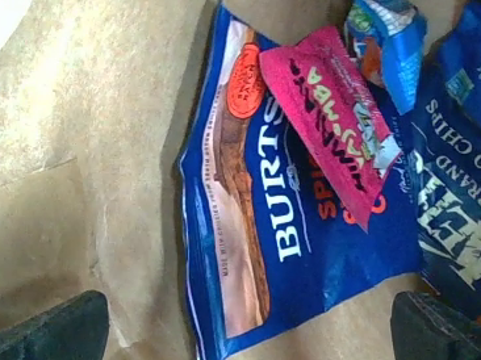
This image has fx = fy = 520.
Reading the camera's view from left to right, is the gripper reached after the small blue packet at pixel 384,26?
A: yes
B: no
B

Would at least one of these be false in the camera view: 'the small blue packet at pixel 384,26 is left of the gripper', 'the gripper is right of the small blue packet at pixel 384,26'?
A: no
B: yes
B

